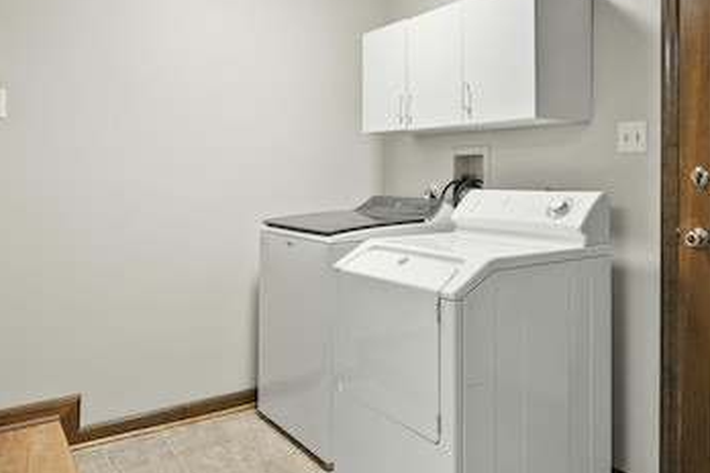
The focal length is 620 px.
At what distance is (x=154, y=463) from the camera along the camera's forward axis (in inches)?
106

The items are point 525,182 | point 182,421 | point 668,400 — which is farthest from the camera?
point 182,421

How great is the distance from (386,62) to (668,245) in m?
1.63

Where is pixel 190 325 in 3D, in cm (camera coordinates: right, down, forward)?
(-73, 40, 307)

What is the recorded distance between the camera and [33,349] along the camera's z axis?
2764mm

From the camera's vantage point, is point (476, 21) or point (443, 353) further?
point (476, 21)

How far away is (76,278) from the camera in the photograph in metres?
2.81

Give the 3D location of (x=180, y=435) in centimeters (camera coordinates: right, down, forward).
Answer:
(-73, 85, 295)

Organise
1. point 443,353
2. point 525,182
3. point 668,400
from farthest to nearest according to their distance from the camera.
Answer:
1. point 525,182
2. point 668,400
3. point 443,353

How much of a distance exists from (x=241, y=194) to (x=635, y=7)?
200 cm

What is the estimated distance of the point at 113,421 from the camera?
9.63 feet

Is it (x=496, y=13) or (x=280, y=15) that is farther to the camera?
(x=280, y=15)

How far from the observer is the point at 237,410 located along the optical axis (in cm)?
320

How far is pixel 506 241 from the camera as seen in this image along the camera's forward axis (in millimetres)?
2259

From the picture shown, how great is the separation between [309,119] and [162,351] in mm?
1316

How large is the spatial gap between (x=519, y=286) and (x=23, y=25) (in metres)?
2.21

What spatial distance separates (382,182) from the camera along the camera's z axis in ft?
11.7

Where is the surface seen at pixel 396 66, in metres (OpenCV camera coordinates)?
(0.21, -0.83, 2.92)

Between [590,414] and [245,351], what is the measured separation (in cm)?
178

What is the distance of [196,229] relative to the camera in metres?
3.05

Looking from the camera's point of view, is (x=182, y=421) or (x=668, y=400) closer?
(x=668, y=400)

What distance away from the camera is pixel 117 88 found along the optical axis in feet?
9.25

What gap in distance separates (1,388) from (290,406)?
1.11m
